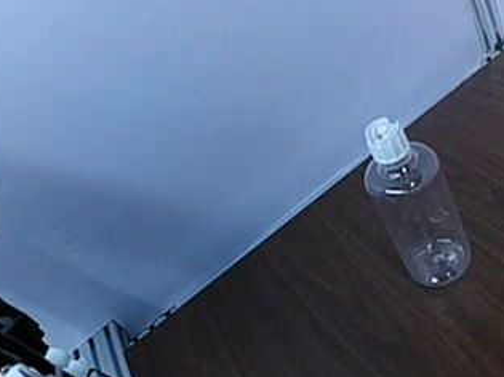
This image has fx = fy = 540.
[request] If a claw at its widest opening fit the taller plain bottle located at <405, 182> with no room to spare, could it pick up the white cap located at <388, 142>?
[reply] yes
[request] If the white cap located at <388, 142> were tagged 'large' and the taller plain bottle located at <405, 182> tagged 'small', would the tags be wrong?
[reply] yes
